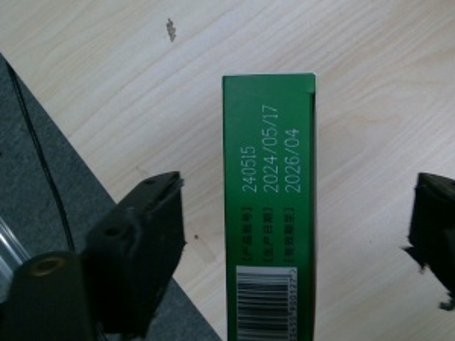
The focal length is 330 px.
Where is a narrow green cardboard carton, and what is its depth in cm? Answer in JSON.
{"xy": [269, 100], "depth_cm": 9.7}
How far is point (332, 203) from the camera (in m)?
0.243
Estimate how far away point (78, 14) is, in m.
0.238
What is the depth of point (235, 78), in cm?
9.7
